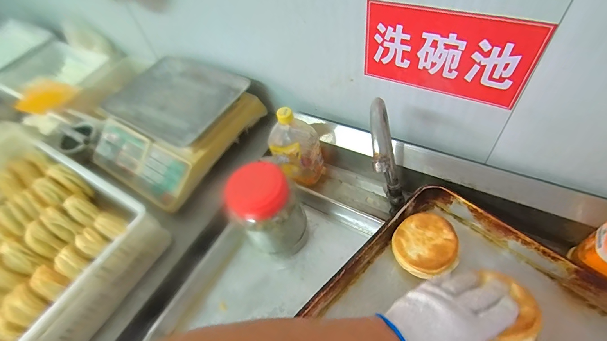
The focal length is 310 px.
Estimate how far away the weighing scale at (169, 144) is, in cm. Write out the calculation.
Opposite edges: (221, 69), (118, 180)
Real size ≈ 39.5 cm
Apparent size = √((221 − 118)² + (180 − 69)²) = 151 px
Depth = focal length × real size / apparent size = 310 × 39.5 / 151 = 81.1 cm
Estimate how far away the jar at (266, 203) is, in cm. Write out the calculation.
Opposite edges: (240, 166), (294, 254)
Real size ≈ 19.5 cm
Apparent size = √((294 − 240)² + (254 − 166)²) = 103 px
Depth = focal length × real size / apparent size = 310 × 19.5 / 103 = 58.7 cm
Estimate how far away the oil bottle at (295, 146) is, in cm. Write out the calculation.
Opposite edges: (289, 108), (290, 177)
Real size ≈ 15.0 cm
Apparent size = √((290 − 289)² + (177 − 108)²) = 69 px
Depth = focal length × real size / apparent size = 310 × 15.0 / 69 = 67.4 cm
